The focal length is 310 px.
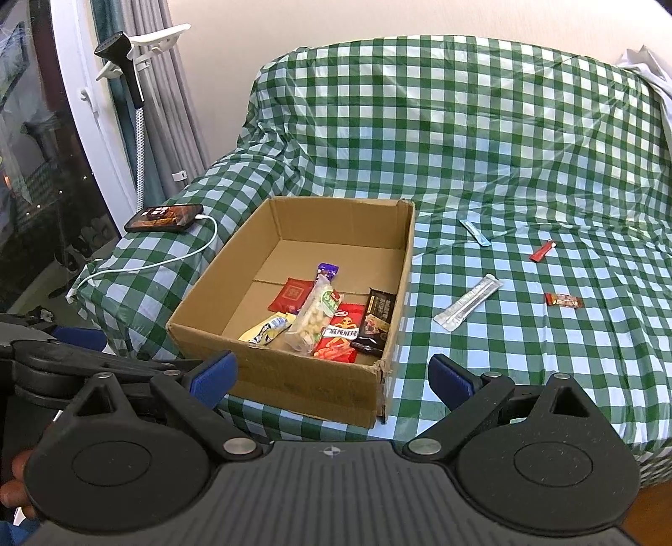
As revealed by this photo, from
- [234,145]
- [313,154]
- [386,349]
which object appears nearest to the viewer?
[386,349]

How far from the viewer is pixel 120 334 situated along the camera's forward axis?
38.5cm

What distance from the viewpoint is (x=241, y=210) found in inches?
23.75

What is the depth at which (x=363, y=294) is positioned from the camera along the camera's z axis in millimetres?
496

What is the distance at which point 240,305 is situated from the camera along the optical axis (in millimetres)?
510

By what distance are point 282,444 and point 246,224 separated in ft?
1.637

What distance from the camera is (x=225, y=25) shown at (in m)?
0.747

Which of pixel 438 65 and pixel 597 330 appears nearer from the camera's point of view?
pixel 597 330

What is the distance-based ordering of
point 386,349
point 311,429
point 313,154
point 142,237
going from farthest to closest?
point 313,154
point 142,237
point 311,429
point 386,349

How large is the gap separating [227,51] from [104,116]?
0.502 meters

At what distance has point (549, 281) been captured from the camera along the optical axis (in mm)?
485

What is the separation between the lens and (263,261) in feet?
1.911

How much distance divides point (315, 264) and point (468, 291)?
274mm

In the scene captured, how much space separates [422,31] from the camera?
2.098 feet

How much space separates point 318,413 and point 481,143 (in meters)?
0.680

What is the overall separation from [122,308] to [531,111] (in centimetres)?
91.9

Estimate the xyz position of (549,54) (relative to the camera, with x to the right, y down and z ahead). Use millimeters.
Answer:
(540, -564, 484)

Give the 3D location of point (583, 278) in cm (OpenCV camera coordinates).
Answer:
(48.6, -0.5, 46.9)

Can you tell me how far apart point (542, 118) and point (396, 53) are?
394 mm

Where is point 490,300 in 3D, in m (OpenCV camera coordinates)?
(0.263, 0.033, 0.480)

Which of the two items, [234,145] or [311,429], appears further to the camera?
[234,145]

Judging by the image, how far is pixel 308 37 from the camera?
73.4cm

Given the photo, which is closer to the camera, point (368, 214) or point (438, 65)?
point (368, 214)
